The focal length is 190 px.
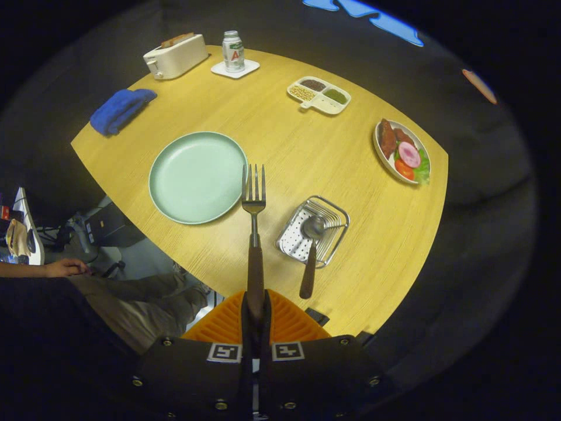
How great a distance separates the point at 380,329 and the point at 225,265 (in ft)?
1.307

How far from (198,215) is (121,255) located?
113.0 cm

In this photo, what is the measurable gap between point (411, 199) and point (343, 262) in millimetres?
257

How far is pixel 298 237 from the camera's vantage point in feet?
1.136

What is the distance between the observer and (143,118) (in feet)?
1.217

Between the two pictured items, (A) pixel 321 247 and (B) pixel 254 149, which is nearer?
(A) pixel 321 247

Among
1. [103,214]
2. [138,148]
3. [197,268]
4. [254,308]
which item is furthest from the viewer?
[103,214]

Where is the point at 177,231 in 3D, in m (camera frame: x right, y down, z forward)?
(-0.199, 0.047, 0.333)

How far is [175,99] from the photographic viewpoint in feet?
1.279

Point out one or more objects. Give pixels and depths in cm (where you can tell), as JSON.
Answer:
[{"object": "toaster", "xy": [176, 56]}, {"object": "table", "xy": [318, 152], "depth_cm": 39.3}, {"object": "pale green plate", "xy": [197, 176], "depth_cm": 35.1}, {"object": "blue cloth", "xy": [121, 109], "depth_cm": 30.0}, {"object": "fork", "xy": [254, 199]}, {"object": "white coaster", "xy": [249, 67]}]

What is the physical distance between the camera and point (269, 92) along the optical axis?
16.46 inches

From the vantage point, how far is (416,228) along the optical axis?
385mm

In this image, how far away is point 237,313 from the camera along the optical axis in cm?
9.9

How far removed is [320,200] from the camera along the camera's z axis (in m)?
0.369

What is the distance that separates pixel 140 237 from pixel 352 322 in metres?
1.110

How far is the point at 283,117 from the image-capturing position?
0.404m

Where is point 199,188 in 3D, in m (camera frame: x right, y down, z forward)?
(-0.156, -0.051, 0.348)

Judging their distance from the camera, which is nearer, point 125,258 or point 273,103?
point 273,103
